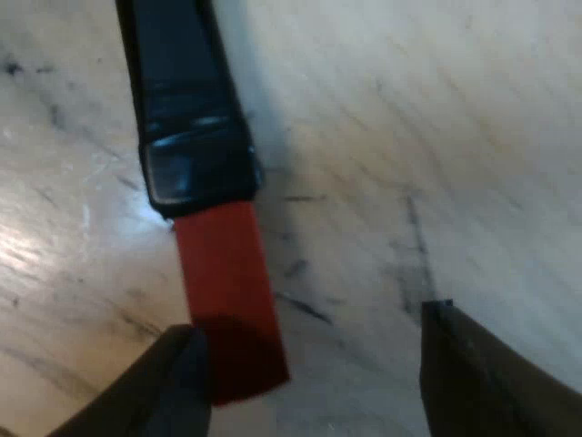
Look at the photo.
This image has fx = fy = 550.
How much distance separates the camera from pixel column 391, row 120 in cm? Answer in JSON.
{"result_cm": 14.8}
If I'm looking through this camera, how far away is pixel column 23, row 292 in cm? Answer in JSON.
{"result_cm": 14.0}
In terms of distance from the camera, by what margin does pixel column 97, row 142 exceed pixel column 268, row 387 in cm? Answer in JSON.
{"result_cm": 2.1}
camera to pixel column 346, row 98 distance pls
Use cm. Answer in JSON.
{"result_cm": 14.6}
